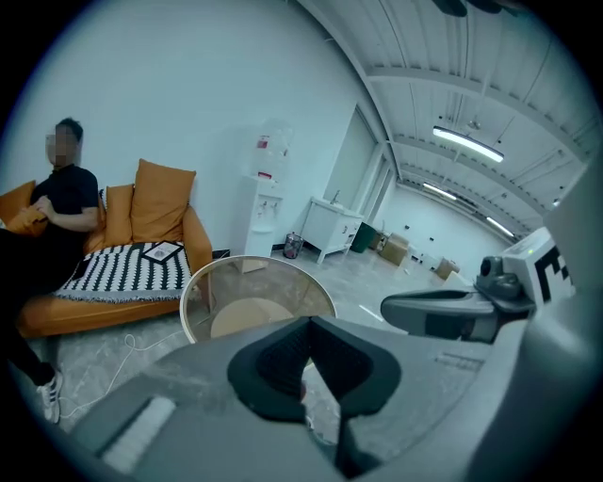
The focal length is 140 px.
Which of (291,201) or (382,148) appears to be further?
(382,148)

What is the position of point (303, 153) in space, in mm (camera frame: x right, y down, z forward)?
(-3, -950, 1377)

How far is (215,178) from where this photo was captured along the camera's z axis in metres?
0.928

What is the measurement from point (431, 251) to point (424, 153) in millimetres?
3337

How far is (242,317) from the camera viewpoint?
2.077 feet

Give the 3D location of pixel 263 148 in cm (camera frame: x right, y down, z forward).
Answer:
(-29.8, -69.2, 91.0)

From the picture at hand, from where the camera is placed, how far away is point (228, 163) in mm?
943

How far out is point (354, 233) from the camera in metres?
2.290

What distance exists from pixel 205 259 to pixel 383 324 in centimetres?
149.4

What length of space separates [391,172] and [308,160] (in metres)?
3.846

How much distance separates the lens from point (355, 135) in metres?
1.979

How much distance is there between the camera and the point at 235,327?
1.876 ft

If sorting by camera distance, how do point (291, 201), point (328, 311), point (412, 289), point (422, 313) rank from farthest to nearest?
point (412, 289) > point (291, 201) > point (328, 311) > point (422, 313)

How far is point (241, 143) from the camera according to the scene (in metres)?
0.932

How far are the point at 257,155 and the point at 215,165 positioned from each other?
327 mm

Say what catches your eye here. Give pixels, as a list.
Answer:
- sofa (161, 202)
- person (59, 202)

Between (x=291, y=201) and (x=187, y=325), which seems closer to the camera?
(x=187, y=325)

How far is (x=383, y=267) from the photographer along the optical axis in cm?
253.9
